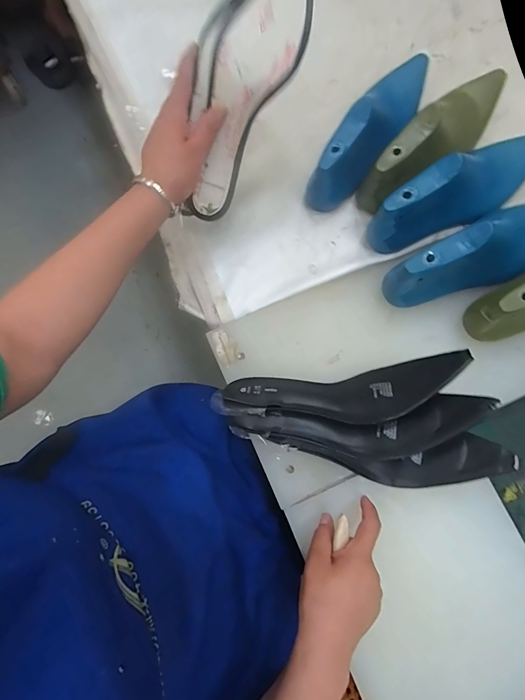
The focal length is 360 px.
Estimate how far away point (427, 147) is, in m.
0.45
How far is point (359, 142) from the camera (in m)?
0.47
